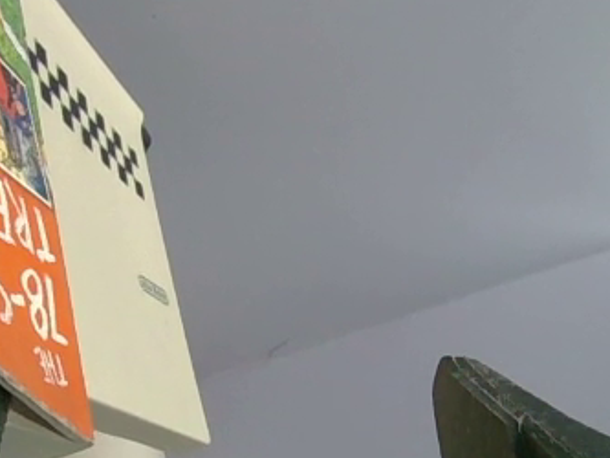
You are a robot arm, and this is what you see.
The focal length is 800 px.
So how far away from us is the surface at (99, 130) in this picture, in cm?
46.6 centimetres

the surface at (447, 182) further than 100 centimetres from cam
no

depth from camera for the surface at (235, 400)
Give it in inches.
43.4 inches

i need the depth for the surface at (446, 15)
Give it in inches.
26.1 inches

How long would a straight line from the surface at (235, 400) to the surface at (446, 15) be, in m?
0.639 metres

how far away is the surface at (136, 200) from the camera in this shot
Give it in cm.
49.5 centimetres

